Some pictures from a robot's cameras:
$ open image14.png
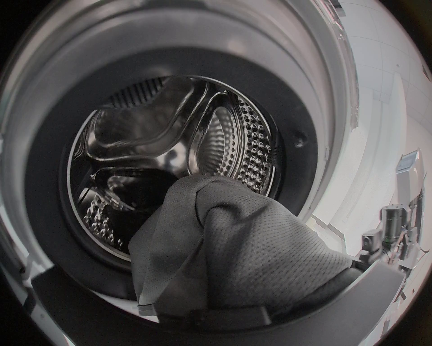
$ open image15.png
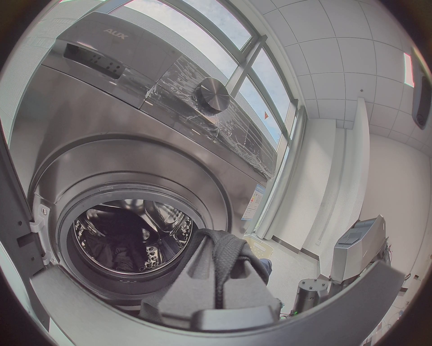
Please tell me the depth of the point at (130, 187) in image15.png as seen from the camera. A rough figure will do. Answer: 14 cm
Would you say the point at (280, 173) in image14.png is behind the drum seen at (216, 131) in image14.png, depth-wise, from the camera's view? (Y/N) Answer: N
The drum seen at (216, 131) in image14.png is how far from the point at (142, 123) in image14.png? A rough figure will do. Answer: 22 cm
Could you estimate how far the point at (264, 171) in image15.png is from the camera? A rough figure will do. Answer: 31 cm
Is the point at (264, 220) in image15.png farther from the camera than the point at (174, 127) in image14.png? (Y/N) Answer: Y
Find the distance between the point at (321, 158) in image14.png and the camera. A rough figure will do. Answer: 9 cm
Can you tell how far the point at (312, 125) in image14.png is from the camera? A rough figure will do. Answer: 7 cm
